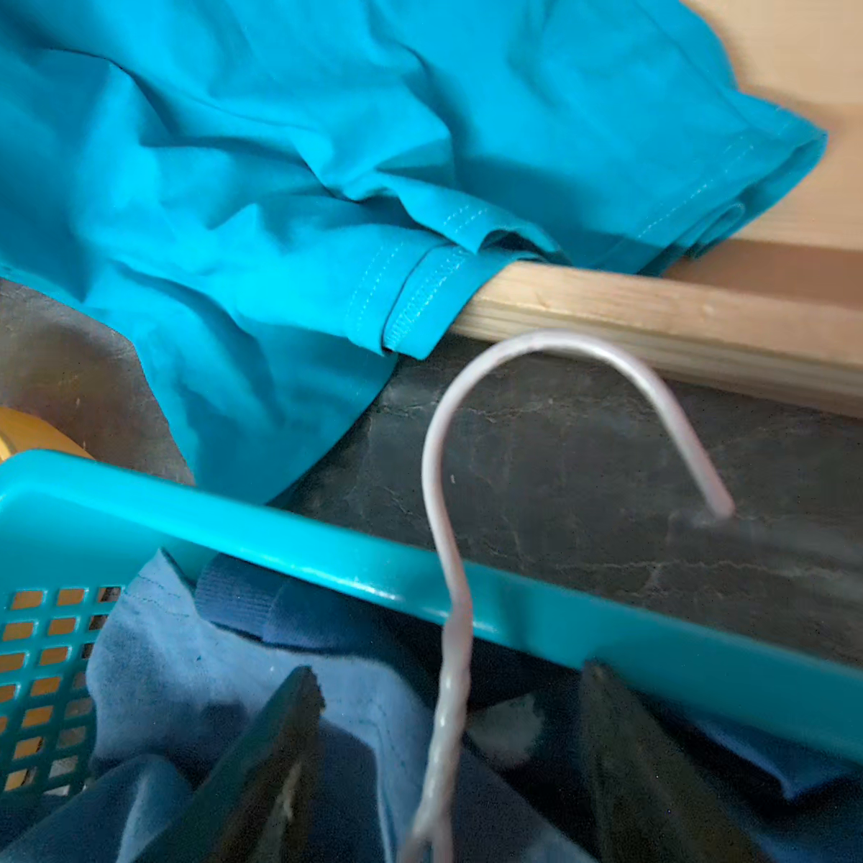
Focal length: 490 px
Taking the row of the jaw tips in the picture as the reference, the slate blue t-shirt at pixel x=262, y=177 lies above it.
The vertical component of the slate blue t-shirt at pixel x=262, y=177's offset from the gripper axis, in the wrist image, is 0.082 metres up.
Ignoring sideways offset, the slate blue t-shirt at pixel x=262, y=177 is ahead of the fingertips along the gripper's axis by 0.187 metres.
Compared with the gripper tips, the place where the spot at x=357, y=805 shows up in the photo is lower.
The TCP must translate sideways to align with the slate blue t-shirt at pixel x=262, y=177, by 0.087 metres to the left.
